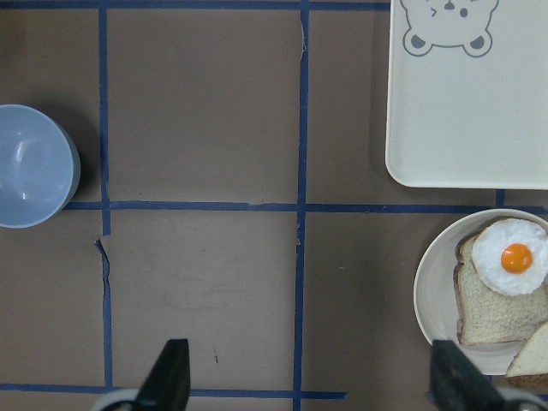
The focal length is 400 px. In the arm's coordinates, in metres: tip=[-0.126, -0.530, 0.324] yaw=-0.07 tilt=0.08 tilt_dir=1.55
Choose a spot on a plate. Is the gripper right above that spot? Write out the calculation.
Plate: pixel (434, 300)
Spot straight below the gripper: (289, 245)
Offset right in the image ≈ 0.174 m
Offset up in the image ≈ -0.070 m
Image right, in the arm's axes = (cos(yaw), sin(yaw)) = (cos(-0.07), sin(-0.07)) = (0.998, -0.070)
Image up, in the arm's axes = (-sin(yaw), cos(yaw)) = (0.070, 0.998)
Move = offset right · image right + offset up · image up = 0.174 · (0.998, -0.070) + (-0.070) · (0.070, 0.998) = (0.169, -0.082) m
New position = tip + move = (-0.126, -0.530) + (0.169, -0.082) = (0.043, -0.612) m
Distance to move = √(0.169² + (-0.082)²) = 0.188 m
Lined up (within 0.02 m)? 0.188 ≥ 0.02, so no
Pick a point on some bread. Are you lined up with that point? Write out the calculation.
Bread: pixel (493, 317)
Spot straight below the gripper: (289, 245)
Offset right in the image ≈ 0.239 m
Offset up in the image ≈ -0.088 m
Image right, in the arm's axes = (cos(yaw), sin(yaw)) = (cos(-0.07), sin(-0.07)) = (0.998, -0.070)
Image up, in the arm's axes = (-sin(yaw), cos(yaw)) = (0.070, 0.998)
Move = offset right · image right + offset up · image up = 0.239 · (0.998, -0.070) + (-0.088) · (0.070, 0.998) = (0.232, -0.105) m
New position = tip + move = (-0.126, -0.530) + (0.232, -0.105) = (0.106, -0.635) m
Distance to move = √(0.232² + (-0.105)²) = 0.255 m
Lined up (within 0.02 m)? 0.255 ≥ 0.02, so no
